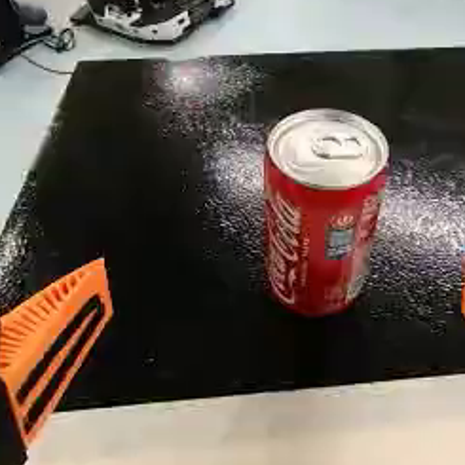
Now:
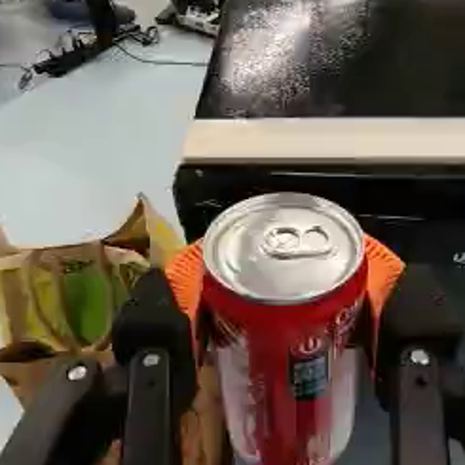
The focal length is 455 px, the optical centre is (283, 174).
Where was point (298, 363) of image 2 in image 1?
moved
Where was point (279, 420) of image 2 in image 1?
moved
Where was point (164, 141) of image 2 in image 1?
hidden
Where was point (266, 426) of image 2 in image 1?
moved
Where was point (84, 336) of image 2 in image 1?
out of view
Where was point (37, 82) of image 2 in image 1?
out of view
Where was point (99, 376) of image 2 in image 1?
on the gripper
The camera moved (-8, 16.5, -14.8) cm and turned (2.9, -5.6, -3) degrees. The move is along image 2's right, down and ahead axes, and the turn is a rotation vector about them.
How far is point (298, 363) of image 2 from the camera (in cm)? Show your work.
Same point in image 1: it moved, so can't triangulate
Estimated depth ≈ 15.1 cm
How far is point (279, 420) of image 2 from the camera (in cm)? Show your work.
Same point in image 1: it moved, so can't triangulate
Estimated depth ≈ 16.7 cm
